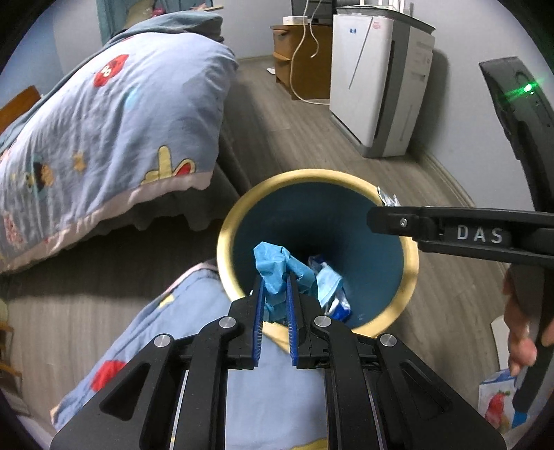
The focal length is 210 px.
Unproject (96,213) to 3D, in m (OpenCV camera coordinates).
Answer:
(-0.316, -0.027, 0.274)

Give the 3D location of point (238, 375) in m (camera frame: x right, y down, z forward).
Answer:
(-0.043, 0.162, 0.192)

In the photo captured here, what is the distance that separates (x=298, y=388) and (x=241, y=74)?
2247 mm

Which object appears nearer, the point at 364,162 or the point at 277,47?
the point at 364,162

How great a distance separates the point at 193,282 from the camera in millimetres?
259

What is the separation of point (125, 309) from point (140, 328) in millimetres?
362

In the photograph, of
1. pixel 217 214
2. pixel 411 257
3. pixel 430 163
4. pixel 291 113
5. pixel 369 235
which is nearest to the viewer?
pixel 411 257

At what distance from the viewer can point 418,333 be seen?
391 mm

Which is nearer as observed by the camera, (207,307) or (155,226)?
(207,307)

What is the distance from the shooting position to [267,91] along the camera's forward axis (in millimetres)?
1258

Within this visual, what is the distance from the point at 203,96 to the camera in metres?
0.203

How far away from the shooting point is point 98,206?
10.48 inches

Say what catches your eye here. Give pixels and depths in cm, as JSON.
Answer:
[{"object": "bed", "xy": [114, 114], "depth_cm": 20.6}, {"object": "blue glove", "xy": [273, 267], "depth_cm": 12.6}]

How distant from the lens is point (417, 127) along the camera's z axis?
2.296 ft

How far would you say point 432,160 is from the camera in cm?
67.2

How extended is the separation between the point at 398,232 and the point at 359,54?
76.4 cm

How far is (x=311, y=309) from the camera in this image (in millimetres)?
89

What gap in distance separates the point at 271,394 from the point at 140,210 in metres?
0.410
